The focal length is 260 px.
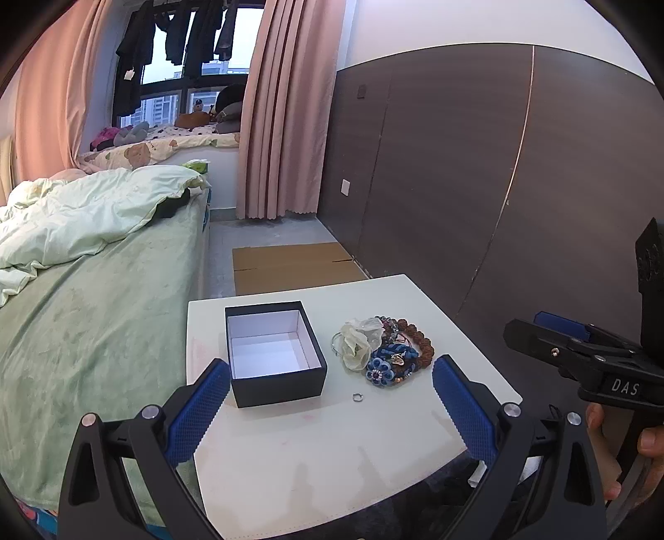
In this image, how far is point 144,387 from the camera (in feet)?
0.81

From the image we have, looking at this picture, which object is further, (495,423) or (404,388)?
(404,388)

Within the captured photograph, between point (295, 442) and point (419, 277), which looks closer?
point (295, 442)

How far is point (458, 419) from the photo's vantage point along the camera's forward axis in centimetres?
7.8

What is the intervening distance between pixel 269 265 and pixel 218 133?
3.692ft

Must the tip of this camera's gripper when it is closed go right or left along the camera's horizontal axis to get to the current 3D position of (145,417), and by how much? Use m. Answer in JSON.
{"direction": "left", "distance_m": 0.059}

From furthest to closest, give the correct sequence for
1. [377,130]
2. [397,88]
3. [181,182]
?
[377,130]
[397,88]
[181,182]

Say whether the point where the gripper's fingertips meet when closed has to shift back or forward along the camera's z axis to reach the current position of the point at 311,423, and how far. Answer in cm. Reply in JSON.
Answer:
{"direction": "forward", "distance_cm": 13.3}

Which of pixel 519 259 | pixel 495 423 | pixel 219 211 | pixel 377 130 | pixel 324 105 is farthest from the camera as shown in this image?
pixel 219 211

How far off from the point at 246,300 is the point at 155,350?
18.0 cm

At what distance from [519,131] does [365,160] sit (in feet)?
2.93

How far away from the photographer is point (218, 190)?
162.3 cm

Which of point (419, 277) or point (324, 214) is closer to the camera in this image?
point (419, 277)

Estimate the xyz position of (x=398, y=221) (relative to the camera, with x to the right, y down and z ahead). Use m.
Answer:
(0.300, -0.285, 1.107)

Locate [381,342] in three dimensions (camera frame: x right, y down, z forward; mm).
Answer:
(70, 81, 350)

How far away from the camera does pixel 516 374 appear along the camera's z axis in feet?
1.97

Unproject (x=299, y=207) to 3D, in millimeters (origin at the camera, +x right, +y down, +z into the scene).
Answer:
(-242, -584, 1857)

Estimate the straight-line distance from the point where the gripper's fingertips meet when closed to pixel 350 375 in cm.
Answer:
22.1

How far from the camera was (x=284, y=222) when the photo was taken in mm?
1869

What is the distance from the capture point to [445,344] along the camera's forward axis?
1.296ft

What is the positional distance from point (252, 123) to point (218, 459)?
5.637ft

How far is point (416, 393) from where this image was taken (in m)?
0.31

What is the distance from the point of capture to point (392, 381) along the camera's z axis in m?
0.32

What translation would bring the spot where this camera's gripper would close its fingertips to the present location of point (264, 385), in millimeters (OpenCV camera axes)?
(-71, 72, 117)

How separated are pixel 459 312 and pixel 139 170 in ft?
4.65

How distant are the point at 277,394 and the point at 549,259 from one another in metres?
0.71

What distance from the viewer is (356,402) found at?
296 mm
